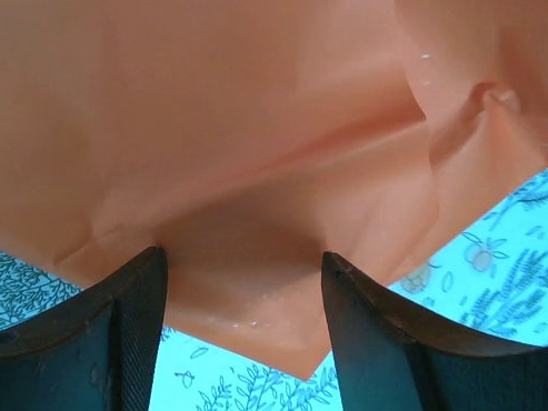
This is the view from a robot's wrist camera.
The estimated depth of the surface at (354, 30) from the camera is 16.1 cm.
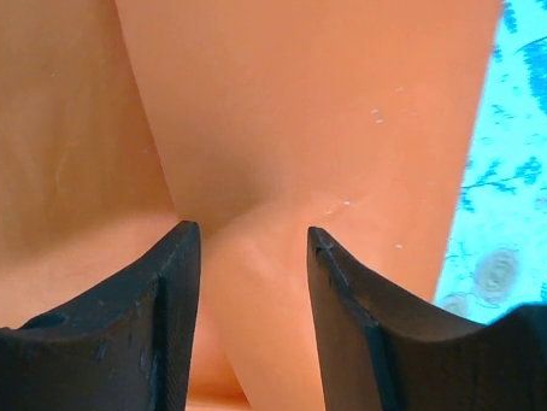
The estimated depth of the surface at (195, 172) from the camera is 18.8 cm.
